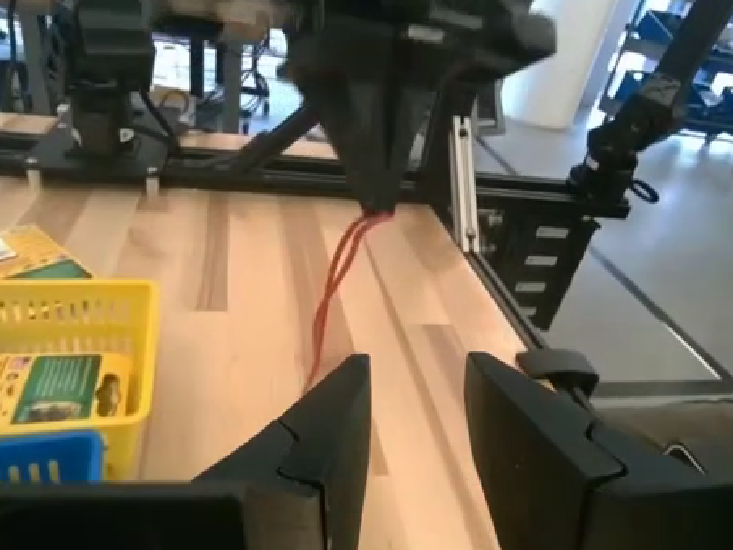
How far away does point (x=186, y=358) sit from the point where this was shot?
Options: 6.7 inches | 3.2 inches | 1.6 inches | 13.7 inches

13.7 inches

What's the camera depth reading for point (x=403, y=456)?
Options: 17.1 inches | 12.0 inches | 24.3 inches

12.0 inches

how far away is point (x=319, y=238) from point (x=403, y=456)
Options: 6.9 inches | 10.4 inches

10.4 inches

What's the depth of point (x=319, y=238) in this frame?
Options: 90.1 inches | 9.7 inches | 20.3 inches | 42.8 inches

20.3 inches

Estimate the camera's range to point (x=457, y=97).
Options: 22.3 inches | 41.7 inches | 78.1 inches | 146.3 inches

22.3 inches

